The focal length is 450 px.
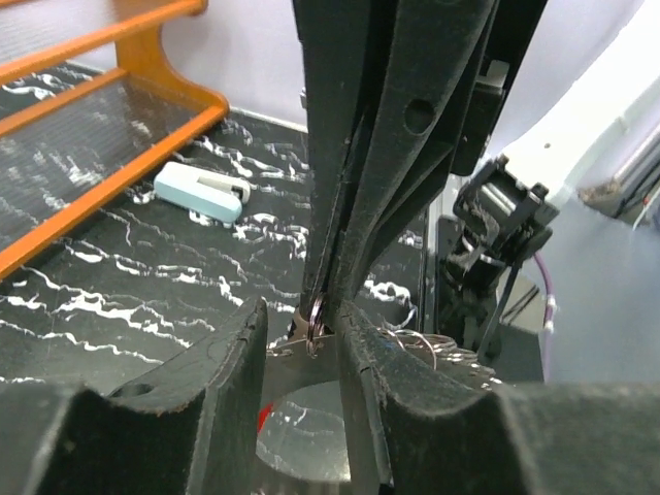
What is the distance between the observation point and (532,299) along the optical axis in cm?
53.3

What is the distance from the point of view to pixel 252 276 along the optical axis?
0.464 meters

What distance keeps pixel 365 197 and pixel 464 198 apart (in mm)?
337

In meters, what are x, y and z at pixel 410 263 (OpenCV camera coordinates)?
(0.095, 0.019, 0.532)

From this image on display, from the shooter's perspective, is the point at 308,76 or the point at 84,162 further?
the point at 84,162

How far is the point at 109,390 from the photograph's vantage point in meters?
0.349

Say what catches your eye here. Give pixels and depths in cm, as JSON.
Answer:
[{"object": "desk", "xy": [135, 278], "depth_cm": 42.9}, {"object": "pale clip", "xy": [199, 191], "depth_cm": 49.9}]

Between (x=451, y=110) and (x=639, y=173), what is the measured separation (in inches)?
26.67

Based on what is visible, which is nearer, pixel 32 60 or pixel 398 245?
pixel 32 60

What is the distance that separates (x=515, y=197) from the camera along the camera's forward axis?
0.418 m

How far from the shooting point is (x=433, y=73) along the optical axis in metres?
0.116

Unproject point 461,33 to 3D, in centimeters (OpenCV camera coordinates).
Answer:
(3.1, -5.1, 10.8)

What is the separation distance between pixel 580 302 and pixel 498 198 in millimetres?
224

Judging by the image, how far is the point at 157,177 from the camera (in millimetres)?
501

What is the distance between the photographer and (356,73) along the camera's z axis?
123mm

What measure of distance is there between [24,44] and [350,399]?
1.570ft

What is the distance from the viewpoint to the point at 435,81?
11.7cm
